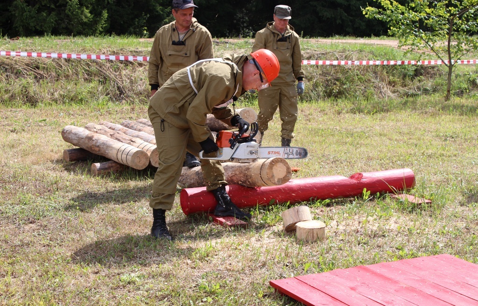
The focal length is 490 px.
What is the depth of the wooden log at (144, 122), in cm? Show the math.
Edge pixels: (136, 120), (152, 126)
Actual size ~ 29.9 cm
Size in pixels = sqrt((152 - 136)**2 + (126 - 120)**2) = 17 px
Distance from the camera = focal length * actual size / size in pixels = 490 * 29.9 / 17 = 861.8 cm
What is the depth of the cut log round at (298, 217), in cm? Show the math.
Edge pixels: (283, 221), (310, 215)
Actual size ~ 28.1 cm
Size in pixels = sqrt((310 - 283)**2 + (221 - 215)**2) = 28 px
Distance from the camera = focal length * actual size / size in pixels = 490 * 28.1 / 28 = 491.8 cm
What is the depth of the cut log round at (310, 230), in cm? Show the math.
Edge pixels: (295, 230), (325, 230)
Actual size ~ 27.4 cm
Size in pixels = 325 - 295 = 30 px
Distance from the camera = focal length * actual size / size in pixels = 490 * 27.4 / 30 = 447.5 cm
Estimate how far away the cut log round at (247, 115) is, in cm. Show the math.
Edge pixels: (239, 108), (256, 121)
Actual size ~ 33.7 cm
Size in pixels = sqrt((256 - 239)**2 + (121 - 108)**2) = 21 px
Distance from the camera = focal length * actual size / size in pixels = 490 * 33.7 / 21 = 786.3 cm
